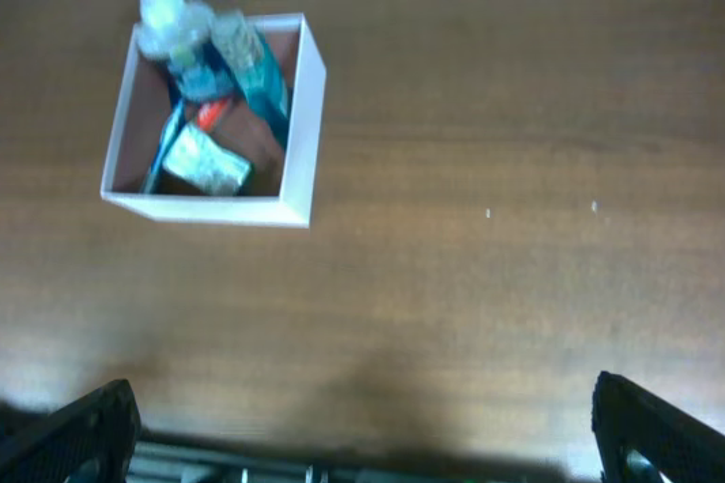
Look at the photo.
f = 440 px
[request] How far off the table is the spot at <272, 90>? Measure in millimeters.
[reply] around 110 millimetres
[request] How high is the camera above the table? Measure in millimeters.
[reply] around 455 millimetres
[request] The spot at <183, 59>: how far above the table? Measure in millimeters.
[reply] around 104 millimetres
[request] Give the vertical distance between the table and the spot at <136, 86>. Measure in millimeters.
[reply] around 77 millimetres
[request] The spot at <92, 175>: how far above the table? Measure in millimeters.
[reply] around 0 millimetres
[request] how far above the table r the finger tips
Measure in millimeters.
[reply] around 356 millimetres
